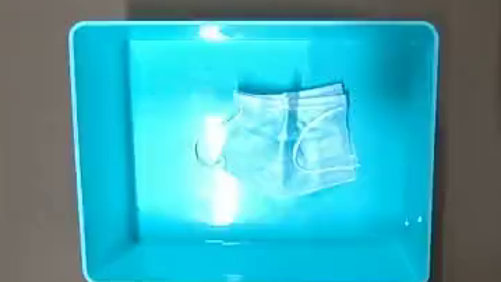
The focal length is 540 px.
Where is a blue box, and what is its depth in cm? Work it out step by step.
Position in the image: (103, 159)
Endpoints: (74, 154), (436, 154)
Size in pixels = 436 - 74 = 362 px
Real size ≈ 32.5 cm
Distance from the camera = focal length · real size / size in pixels = 540 · 32.5 / 362 = 48.5 cm
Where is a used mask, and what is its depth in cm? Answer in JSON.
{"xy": [285, 137], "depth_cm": 57.4}
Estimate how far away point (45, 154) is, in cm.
58.5
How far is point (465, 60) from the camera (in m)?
0.566
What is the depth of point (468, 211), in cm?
58.9
